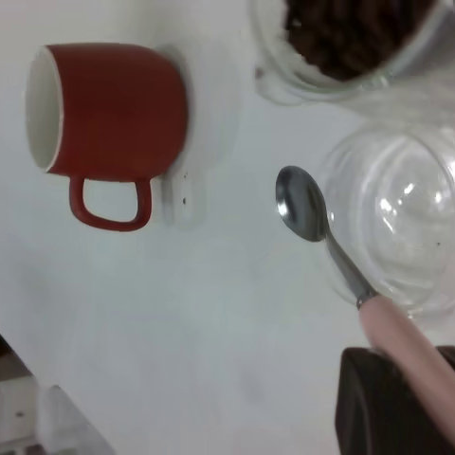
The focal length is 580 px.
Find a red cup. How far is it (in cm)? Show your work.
Location: (107, 109)
Endpoints: (106, 44), (106, 228)
Size in pixels = 228 - 44 = 184 px
Real size: about 11.8 cm
Depth = focal length * real size / size in pixels = 580 * 11.8 / 184 = 37.2 cm
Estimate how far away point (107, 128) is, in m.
0.349
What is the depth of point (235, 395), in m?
0.360
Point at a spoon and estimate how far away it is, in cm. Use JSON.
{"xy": [450, 403], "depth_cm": 11.2}
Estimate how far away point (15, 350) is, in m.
0.784
